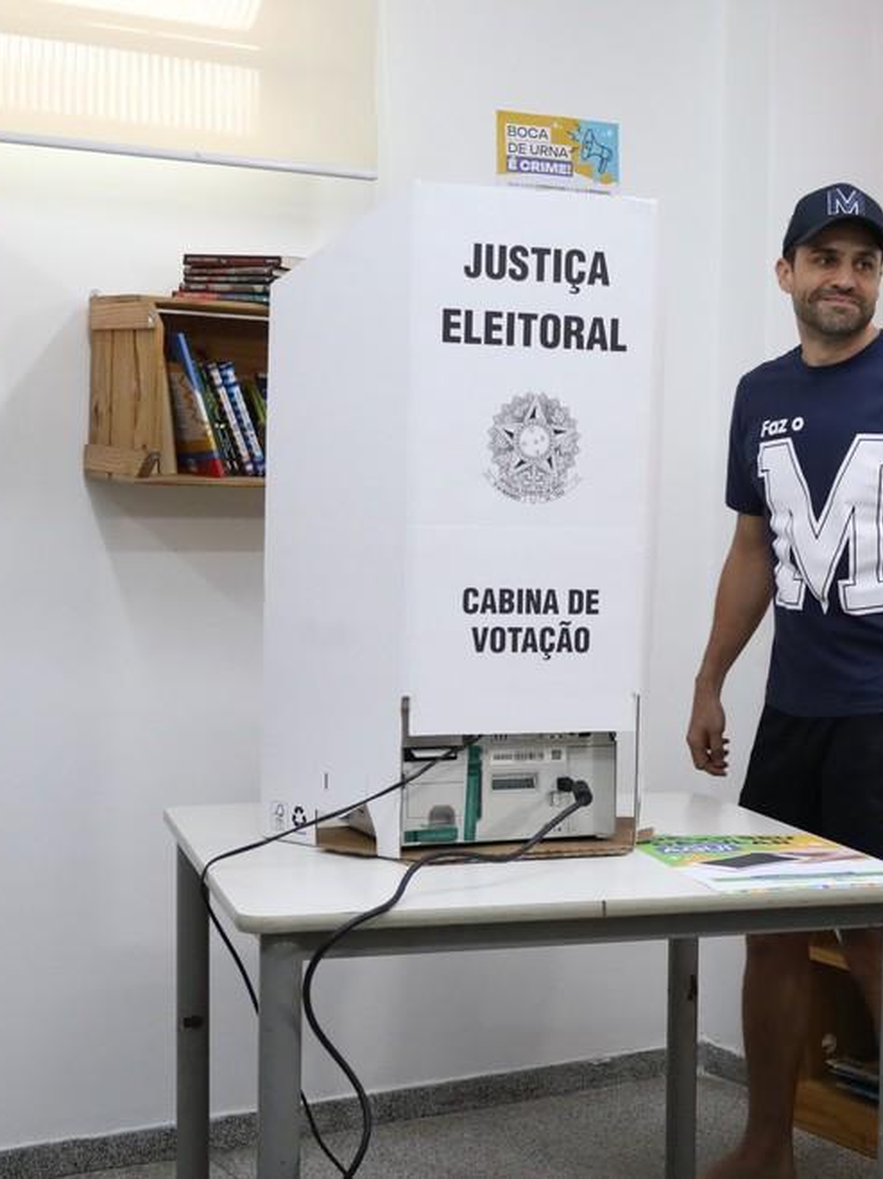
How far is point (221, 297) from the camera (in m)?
3.062
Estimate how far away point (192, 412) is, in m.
3.045
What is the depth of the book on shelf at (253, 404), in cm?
311.3
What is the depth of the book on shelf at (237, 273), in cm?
306.4
